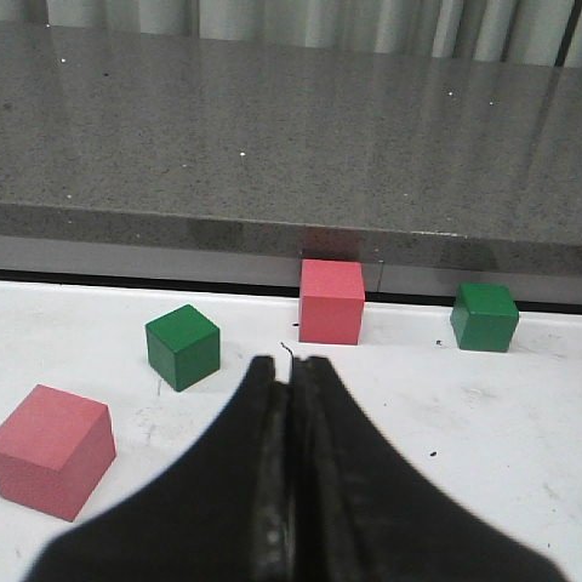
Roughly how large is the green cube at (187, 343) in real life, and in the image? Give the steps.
Real size ≈ 7.2 cm
Endpoints: (150, 364), (217, 327)
Size in pixels = √((217 - 150)² + (364 - 327)²) = 77 px
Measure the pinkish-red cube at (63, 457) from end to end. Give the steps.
Real size ≈ 7.9 cm
Endpoints: (6, 419), (98, 480)
Size in pixels = √((98 - 6)² + (480 - 419)²) = 110 px
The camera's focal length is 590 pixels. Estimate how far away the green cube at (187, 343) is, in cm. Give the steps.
Depth = focal length · real size / size in pixels = 590 · 7.2 / 77 = 55.2 cm
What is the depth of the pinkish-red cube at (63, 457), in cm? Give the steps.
Depth = focal length · real size / size in pixels = 590 · 7.9 / 110 = 42.4 cm
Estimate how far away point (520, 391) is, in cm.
55.8
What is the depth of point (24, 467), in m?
0.40
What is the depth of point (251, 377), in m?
0.11
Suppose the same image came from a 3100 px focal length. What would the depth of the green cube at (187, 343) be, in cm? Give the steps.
Depth = focal length · real size / size in pixels = 3100 · 7.2 / 77 = 289.9 cm
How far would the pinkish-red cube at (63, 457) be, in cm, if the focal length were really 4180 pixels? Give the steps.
Depth = focal length · real size / size in pixels = 4180 · 7.9 / 110 = 300.2 cm
